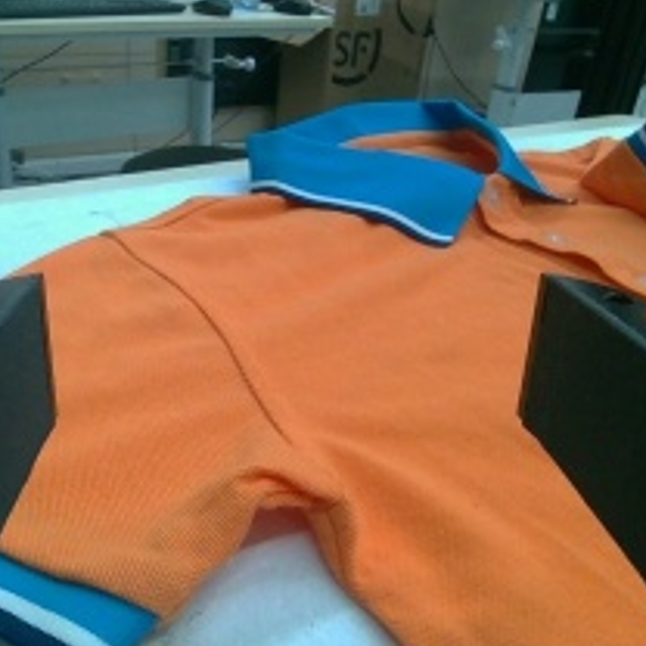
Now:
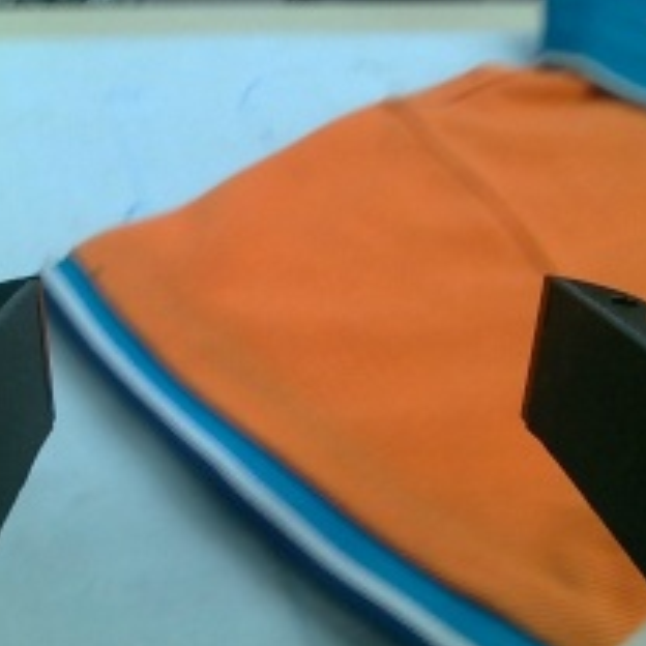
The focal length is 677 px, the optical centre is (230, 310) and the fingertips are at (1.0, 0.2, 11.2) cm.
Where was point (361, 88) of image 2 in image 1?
[86, 230]
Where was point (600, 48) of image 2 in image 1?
[286, 171]
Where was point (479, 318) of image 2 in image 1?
[152, 377]
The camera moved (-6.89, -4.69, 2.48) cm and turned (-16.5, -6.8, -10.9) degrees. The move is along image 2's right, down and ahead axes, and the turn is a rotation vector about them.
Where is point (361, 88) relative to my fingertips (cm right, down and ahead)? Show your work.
Match in image 1: (86, 230)
Lens distortion: small
Without the rotation = (86, 230) rotated by (16.5, 6.8, 10.9) degrees = (198, 3)
Parallax in x = 198 - 361 = -163 px
Pixels from centre = 198 - 230 = -32 px
Depth = (focal length × move right - pixels from centre × move ahead) / parallax = (677 × (-6.89) - (-32) × 2.48) / (-163) = (-4664.53 - (-79.36)) / (-163) = -4585.17 / (-163) = 28.1 cm
Right of the camera = (x - centre x) × depth / focal length = (361 - 230) × 28.1 / 677 = 5.4 cm
Down from the camera = (y - centre y) × depth / focal length = (88 - 310) × 28.1 / 677 = -9.2 cm
Offset = (right, down, depth) - fingertips = (5.4, -9.2, 28.1) - (1.0, 0.2, 11.2) = (4.4, -9.4, 16.9) cm
If I closed now, would that point be between the fingertips? no
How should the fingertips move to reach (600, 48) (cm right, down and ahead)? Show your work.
Match in image 1: (286, 171)
Lens distortion: small
Without the rotation = (286, 171) rotated by (16.5, 6.8, 10.9) degrees = (428, -32)
Parallax in x = 428 - 600 = -172 px
Pixels from centre = 428 - 230 = 198 px
Depth = (focal length × move right - pixels from centre × move ahead) / parallax = (677 × (-6.89) - 198 × 2.48) / (-172) = (-4664.53 - 491.04) / (-172) = -5155.57 / (-172) = 30.0 cm
Right of the camera ≈ 16.7 cm
Down from the camera ≈ -11.7 cm
Offset = (right, down, depth) - fingertips = (16.7, -11.7, 30.0) - (1.0, 0.2, 11.2) = (15.7, -11.9, 18.8) cm
If I closed now, would that point be between the fingertips? no
